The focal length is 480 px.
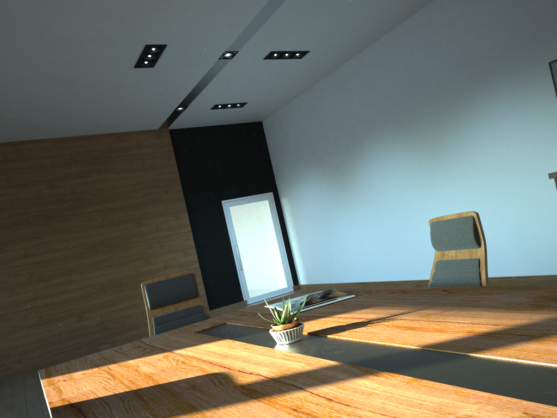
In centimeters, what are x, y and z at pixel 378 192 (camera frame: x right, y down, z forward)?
(160, -61, 771)

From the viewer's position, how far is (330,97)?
8274 millimetres

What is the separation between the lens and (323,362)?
5.05 ft

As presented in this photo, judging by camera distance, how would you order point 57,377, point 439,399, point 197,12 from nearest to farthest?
point 439,399
point 57,377
point 197,12

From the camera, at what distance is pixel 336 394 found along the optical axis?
1.23 m

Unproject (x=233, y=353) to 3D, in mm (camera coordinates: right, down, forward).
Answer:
(-183, 498, 1965)

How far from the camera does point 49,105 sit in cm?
675

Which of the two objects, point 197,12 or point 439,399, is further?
point 197,12

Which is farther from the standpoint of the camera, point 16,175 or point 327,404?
point 16,175

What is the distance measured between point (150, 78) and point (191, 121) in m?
2.60

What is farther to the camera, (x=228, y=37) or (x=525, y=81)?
(x=228, y=37)

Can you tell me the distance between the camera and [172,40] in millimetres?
5598

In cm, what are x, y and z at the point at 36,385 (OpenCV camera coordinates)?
(-320, 204, 637)

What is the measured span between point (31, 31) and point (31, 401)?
4.00 meters

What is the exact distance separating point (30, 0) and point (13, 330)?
5.39 metres

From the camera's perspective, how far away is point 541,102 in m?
5.23

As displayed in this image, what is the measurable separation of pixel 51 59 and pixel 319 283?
6.19 m

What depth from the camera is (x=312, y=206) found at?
370 inches

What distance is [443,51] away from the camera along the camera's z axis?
6177 millimetres

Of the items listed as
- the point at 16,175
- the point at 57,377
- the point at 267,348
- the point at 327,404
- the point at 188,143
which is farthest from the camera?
the point at 188,143

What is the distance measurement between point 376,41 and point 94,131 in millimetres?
4980

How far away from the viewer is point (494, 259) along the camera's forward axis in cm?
612

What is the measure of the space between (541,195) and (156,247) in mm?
6314
